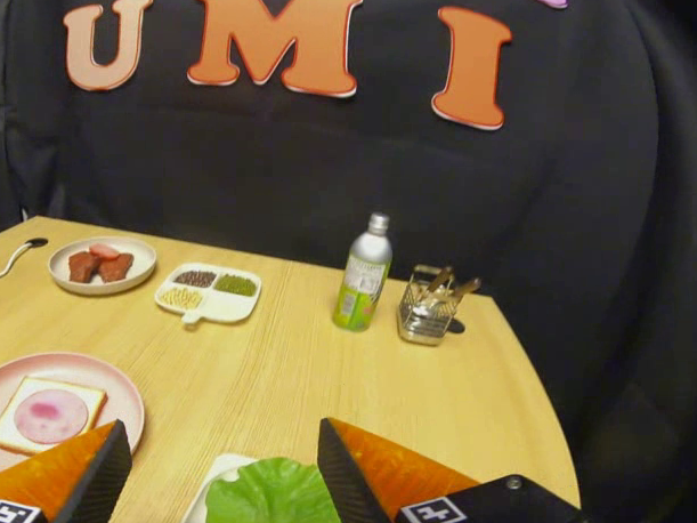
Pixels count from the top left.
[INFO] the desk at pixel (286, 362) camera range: 0.47 m
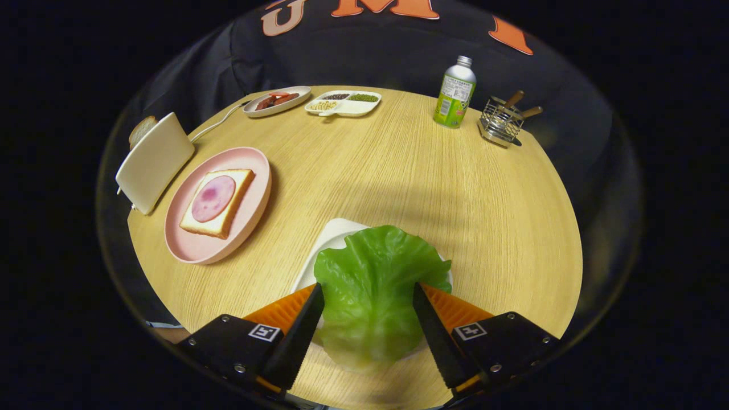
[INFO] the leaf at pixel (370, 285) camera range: 0.13 m
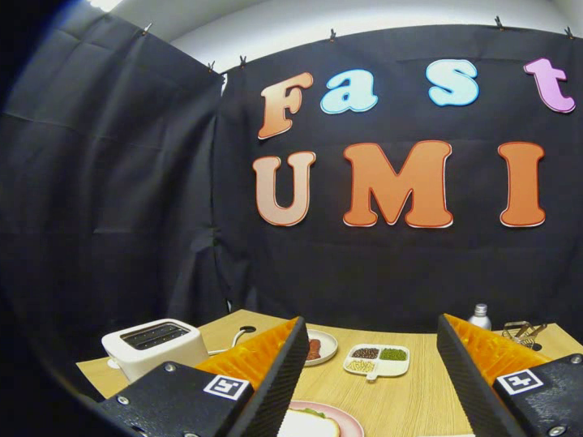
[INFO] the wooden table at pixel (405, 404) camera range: 0.36 m
